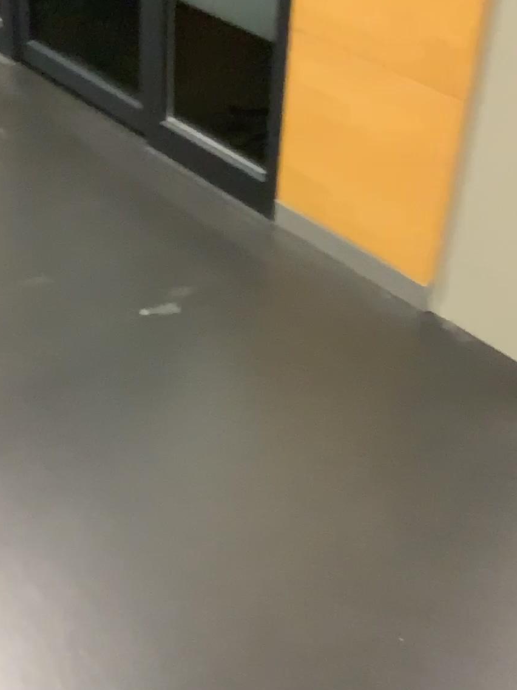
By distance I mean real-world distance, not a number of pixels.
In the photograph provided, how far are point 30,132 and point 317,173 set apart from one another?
1.10m

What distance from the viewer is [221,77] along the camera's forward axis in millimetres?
3659

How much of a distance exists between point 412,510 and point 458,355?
58 centimetres

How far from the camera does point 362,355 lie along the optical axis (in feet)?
7.78

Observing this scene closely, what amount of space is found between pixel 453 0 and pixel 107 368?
115 cm

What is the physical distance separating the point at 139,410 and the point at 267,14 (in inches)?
50.2

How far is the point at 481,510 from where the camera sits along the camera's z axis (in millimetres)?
1951

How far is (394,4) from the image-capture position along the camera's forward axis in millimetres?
2313

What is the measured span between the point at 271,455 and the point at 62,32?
259 centimetres

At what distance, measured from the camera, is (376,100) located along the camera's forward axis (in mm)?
2468

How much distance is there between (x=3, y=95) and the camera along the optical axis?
3.53 metres

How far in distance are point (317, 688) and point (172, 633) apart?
0.86ft

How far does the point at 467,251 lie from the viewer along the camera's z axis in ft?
7.94

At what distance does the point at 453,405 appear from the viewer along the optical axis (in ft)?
7.31

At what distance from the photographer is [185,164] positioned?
3.13 metres

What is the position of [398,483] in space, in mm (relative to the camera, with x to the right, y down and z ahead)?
(290, 284, 2003)

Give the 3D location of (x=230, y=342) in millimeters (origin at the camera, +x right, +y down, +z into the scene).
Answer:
(-67, -8, 2381)

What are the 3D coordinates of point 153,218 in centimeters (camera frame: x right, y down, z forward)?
(-31, -37, 287)
